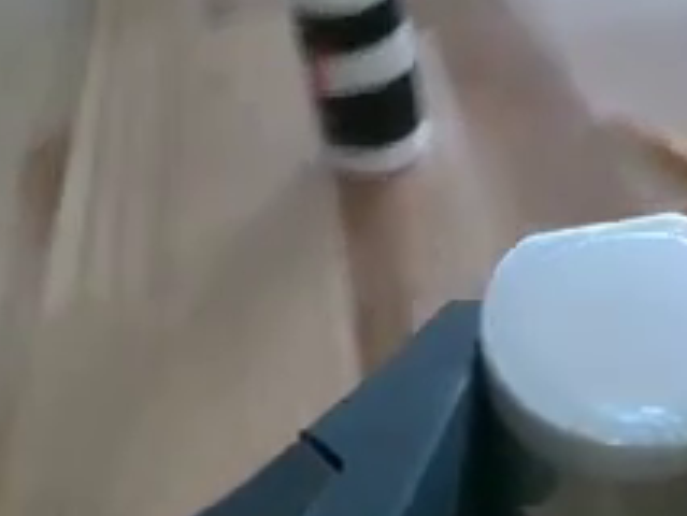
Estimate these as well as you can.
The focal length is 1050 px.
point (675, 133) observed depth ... 32 centimeters
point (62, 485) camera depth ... 27 centimeters
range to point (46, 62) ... 43 centimeters
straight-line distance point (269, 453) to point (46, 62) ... 23 centimeters
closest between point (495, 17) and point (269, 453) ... point (269, 453)
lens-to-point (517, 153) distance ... 33 centimeters
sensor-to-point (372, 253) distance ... 31 centimeters
